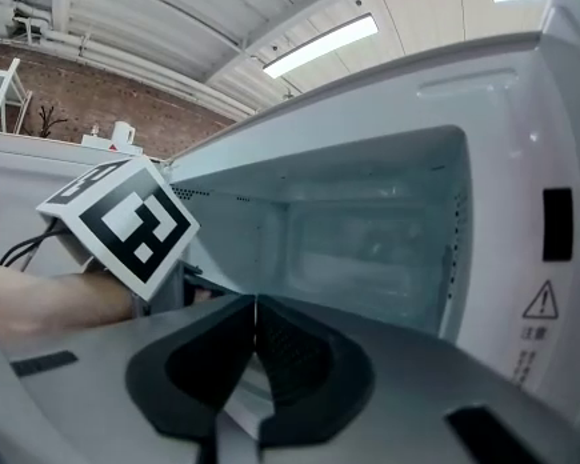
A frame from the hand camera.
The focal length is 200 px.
Operator: How much farther than point (160,22) is point (411,40) from the camera, in cm?
Robot: 32
Operator: How much farther than point (210,83) is point (227,88) from the camera, in cm?
Robot: 36
Operator: How much farther than point (207,15) is point (134,76) from the camera, in cm?
Robot: 27
Operator: Give the 3D distance separating point (251,62) and point (134,76). (Unit: cm)
Robot: 134
Operator: Distance of point (251,62) from the lens, in cm?
Robot: 175
Operator: Distance between point (160,22) and point (227,88) please
(Unit: cm)
Robot: 128
Operator: Based on this photo, what's the distance between point (207,15) and point (411,40), in cm?
Robot: 198
